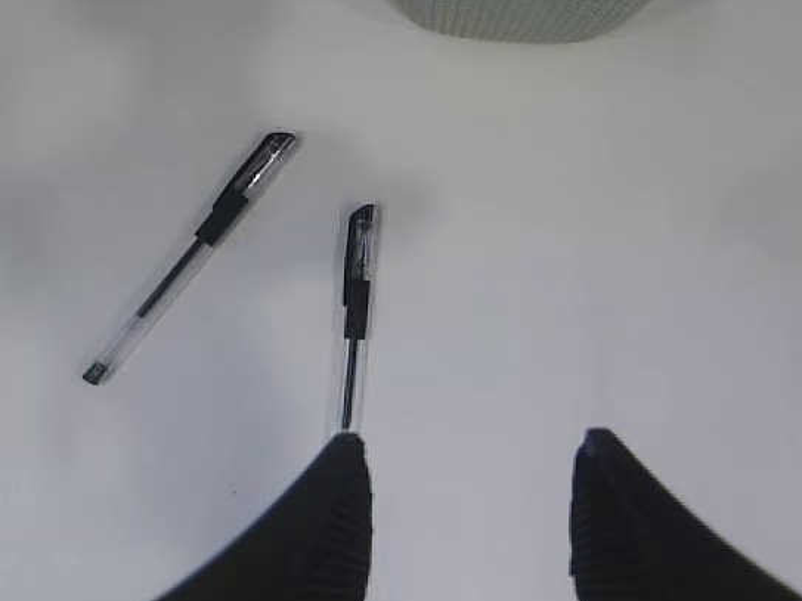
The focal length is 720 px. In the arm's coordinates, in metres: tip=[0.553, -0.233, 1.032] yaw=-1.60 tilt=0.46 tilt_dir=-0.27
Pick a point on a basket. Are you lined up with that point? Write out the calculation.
Basket: pixel (519, 11)
Where the gripper would land: (402, 359)
Gap right in the picture ≈ 0.052 m
Gap up in the picture ≈ 0.160 m
Picture right, in the arm's axes = (cos(yaw), sin(yaw)) = (cos(-1.60), sin(-1.60)) = (-0.029, -1.000)
Picture up, in the arm's axes = (-sin(yaw), cos(yaw)) = (1.000, -0.029)
Move = gap right × picture right + gap up × picture up = 0.052 × (-0.029, -1.000) + 0.160 × (1.000, -0.029) = (0.158, -0.057) m
Goal = tip + move = (0.553, -0.233) + (0.158, -0.057) = (0.711, -0.290) m
Length of the move = √(0.158² + (-0.057)²) = 0.168 m
Lined up (within 0.02 m)? 0.168 ≥ 0.02, so no
